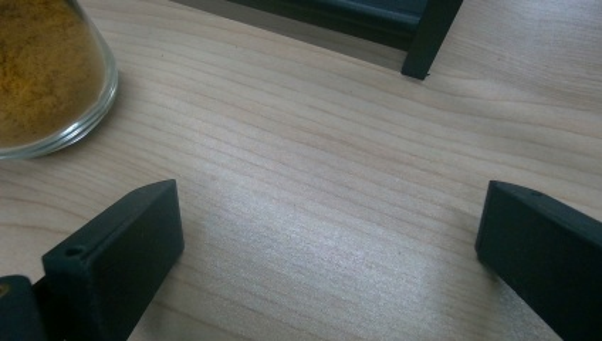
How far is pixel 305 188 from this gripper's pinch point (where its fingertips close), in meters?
0.033

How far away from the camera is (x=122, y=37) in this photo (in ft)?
0.345

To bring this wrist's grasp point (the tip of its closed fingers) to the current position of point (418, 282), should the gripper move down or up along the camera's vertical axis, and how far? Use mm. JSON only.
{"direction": "down", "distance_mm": 19}

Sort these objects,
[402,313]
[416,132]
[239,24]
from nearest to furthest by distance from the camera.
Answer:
[402,313]
[416,132]
[239,24]

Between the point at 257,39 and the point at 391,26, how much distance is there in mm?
44

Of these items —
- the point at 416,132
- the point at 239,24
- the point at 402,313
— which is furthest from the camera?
the point at 239,24

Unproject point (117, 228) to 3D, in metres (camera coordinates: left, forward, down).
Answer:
(0.029, 0.048, 0.009)

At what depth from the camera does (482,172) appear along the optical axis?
83mm

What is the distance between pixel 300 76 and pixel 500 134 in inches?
2.42

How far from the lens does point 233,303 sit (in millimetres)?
68

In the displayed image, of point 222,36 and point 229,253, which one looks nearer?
point 229,253

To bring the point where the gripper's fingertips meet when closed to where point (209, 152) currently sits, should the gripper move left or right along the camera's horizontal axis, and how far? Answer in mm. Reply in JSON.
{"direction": "left", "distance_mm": 34}

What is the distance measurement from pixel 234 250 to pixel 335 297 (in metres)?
0.025

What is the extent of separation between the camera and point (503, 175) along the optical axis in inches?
3.24

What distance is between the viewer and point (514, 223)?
0.056 metres

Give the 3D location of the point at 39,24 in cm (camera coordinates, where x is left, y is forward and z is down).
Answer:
(5.6, 6.6, -3.1)

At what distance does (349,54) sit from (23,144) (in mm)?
94

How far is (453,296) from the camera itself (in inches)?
2.70

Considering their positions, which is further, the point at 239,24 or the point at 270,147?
the point at 239,24

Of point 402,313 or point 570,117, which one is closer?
point 402,313

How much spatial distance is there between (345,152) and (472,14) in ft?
0.254

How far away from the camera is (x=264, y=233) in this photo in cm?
7.5

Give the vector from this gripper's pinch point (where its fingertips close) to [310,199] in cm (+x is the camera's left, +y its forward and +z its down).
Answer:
(0.6, -3.4, 0.1)

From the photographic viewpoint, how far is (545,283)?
51 mm

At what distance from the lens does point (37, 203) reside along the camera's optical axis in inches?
3.06

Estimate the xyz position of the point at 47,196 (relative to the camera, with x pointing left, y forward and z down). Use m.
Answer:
(0.065, 0.079, 0.007)
